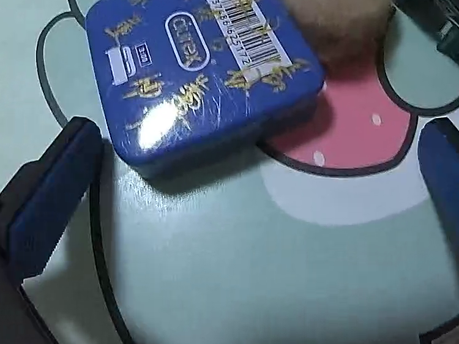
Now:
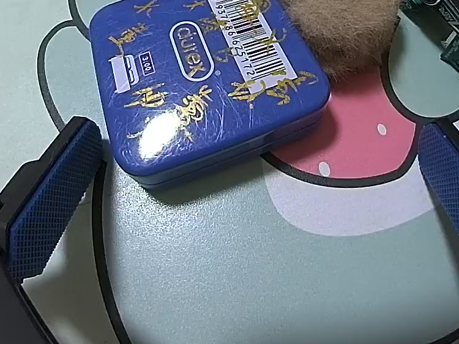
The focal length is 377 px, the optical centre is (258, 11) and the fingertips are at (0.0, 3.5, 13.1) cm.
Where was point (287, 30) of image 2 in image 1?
[282, 18]
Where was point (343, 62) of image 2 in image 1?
[337, 49]
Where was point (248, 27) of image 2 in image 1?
[243, 16]
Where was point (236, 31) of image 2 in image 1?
[231, 20]
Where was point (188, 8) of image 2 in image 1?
out of view
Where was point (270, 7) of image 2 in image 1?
out of view
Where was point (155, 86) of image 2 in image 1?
[152, 77]
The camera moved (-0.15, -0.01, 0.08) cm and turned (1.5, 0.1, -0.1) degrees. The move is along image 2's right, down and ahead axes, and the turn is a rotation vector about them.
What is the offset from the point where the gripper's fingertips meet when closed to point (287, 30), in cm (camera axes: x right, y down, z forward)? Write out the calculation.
In image 1: (282, 18)
Lens distortion: small
Without the rotation = (282, 18) rotated by (-1.5, -0.1, 0.1) degrees = (281, 28)
Parallax in x = 281 - 287 = -6 px, too small to triangulate
Depth by eye ≈ 11.9 cm
Right of the camera = (x - centre x) × depth / focal length = (287 - 258) × 11.9 / 377 = 0.9 cm
Down from the camera = (y - centre y) × depth / focal length = (30 - 11) × 11.9 / 377 = 0.6 cm
From the fingertips = (right, down, depth) - fingertips = (0.9, 0.6, 11.9) - (0.0, 3.5, 13.1) = (0.9, -2.9, -1.2) cm
Would closing now pinch that exact spot? no
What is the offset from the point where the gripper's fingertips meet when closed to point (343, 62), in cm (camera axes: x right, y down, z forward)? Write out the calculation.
In image 1: (337, 49)
Lens distortion: small
Without the rotation = (337, 49) rotated by (-1.5, -0.1, 0.1) degrees = (336, 59)
Parallax in x = 336 - 343 = -7 px, too small to triangulate
Depth by eye ≈ 13.0 cm
Right of the camera = (x - centre x) × depth / focal length = (343 - 258) × 13.0 / 377 = 2.9 cm
Down from the camera = (y - centre y) × depth / focal length = (62 - 11) × 13.0 / 377 = 1.8 cm
From the fingertips = (right, down, depth) - fingertips = (2.9, 1.8, 13.0) - (0.0, 3.5, 13.1) = (2.9, -1.7, -0.1) cm
Would closing now pinch that exact spot? maybe
